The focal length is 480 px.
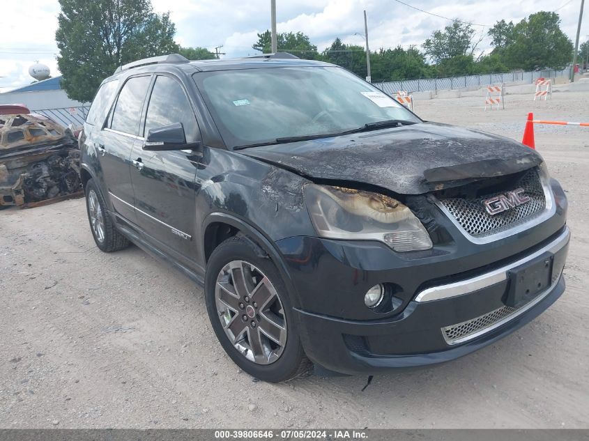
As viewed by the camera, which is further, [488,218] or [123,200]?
[123,200]

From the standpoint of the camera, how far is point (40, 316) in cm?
406

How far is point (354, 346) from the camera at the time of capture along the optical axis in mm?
2330

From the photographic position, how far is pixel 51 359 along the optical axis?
11.0 ft

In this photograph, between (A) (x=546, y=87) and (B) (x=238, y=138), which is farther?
(A) (x=546, y=87)

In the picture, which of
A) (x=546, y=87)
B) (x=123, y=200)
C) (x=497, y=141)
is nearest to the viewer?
(x=497, y=141)

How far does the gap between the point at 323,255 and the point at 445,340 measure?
726 millimetres

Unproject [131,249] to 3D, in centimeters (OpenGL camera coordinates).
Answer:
(-191, -34, -566)

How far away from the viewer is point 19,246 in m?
6.27

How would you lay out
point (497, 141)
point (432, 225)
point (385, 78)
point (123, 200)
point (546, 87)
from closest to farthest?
point (432, 225), point (497, 141), point (123, 200), point (546, 87), point (385, 78)

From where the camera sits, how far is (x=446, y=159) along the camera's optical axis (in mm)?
2459

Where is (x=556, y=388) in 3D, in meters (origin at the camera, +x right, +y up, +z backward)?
(1.43, -0.92, -2.64)

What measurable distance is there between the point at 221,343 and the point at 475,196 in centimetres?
179

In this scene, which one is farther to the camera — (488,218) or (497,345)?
(497,345)

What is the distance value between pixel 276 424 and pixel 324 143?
159 cm

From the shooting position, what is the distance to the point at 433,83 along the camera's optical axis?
5169cm

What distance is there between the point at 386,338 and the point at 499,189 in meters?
1.01

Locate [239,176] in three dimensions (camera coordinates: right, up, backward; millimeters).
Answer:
(-315, 251, -2768)

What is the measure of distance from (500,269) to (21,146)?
8678mm

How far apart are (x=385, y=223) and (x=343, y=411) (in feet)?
3.55

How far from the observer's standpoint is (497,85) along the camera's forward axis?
4941 centimetres

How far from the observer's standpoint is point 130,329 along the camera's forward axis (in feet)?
12.2

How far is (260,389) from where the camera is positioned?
9.34ft
